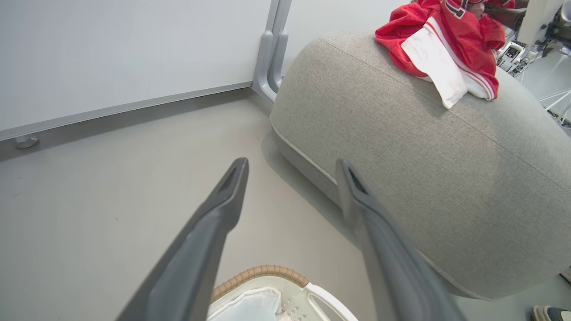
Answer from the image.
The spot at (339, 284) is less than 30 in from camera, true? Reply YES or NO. YES
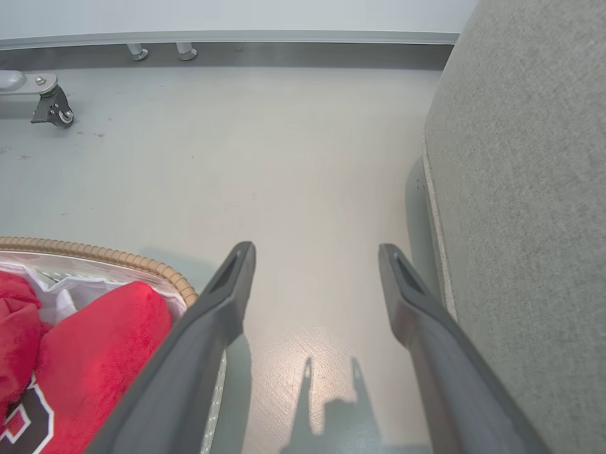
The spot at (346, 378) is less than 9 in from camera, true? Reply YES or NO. NO
